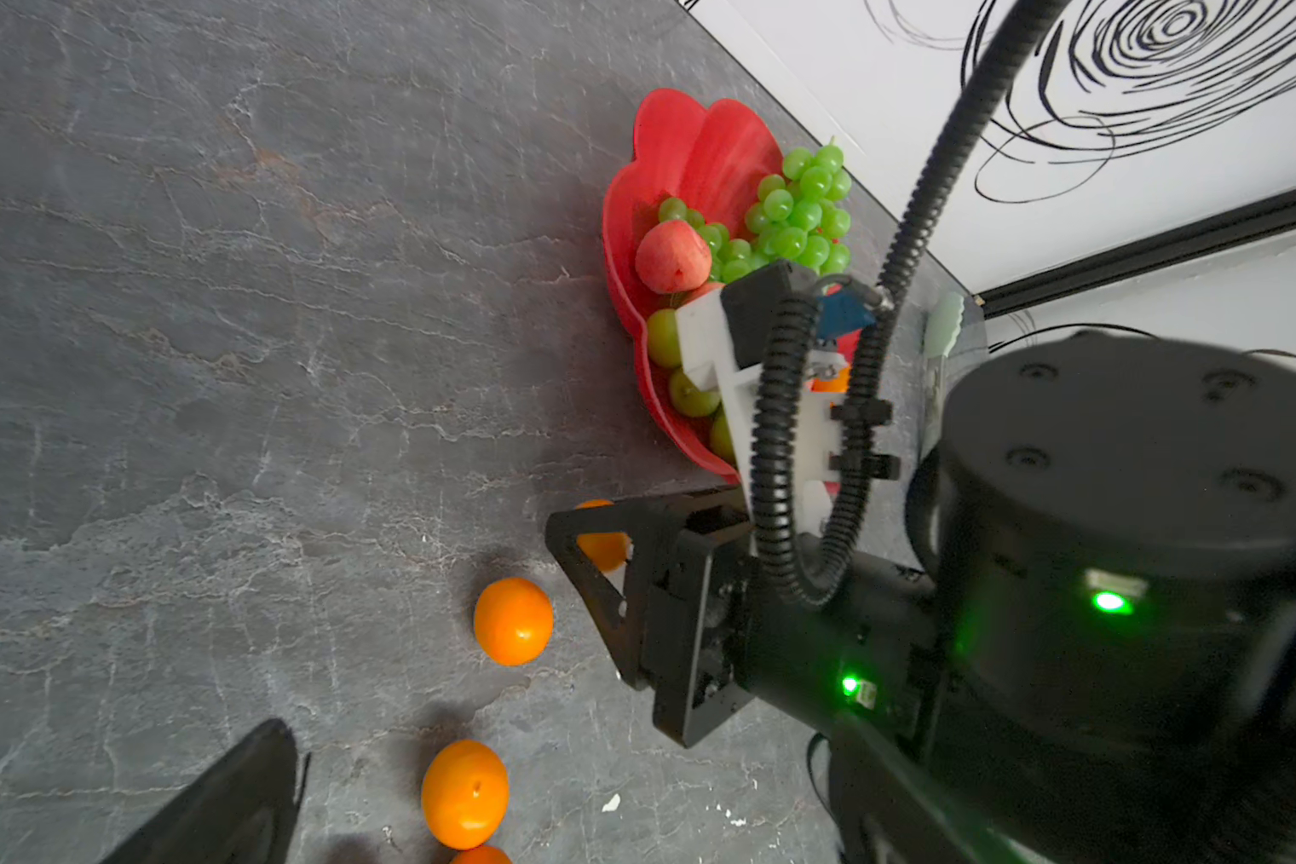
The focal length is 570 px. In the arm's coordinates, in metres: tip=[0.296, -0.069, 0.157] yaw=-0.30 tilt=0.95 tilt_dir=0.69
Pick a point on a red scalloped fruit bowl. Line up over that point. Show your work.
Red scalloped fruit bowl: at (704, 151)
Going straight down, the gripper lands at: (315, 657)
Error right in the image ≈ 0.204 m
Error up in the image ≈ 0.282 m
Image right, in the arm's axes = (cos(yaw), sin(yaw)) = (cos(-0.30), sin(-0.30)) = (0.955, -0.296)
Image up, in the arm's axes = (-sin(yaw), cos(yaw)) = (0.296, 0.955)
Move = error right · image right + error up · image up = 0.204 · (0.955, -0.296) + 0.282 · (0.296, 0.955) = (0.278, 0.209) m
New position = tip + move = (0.296, -0.069) + (0.278, 0.209) = (0.574, 0.140) m
Distance to move = √(0.278² + 0.209²) = 0.348 m
Lined up to begin with (within 0.02 m)? 0.348 ≥ 0.02, so no
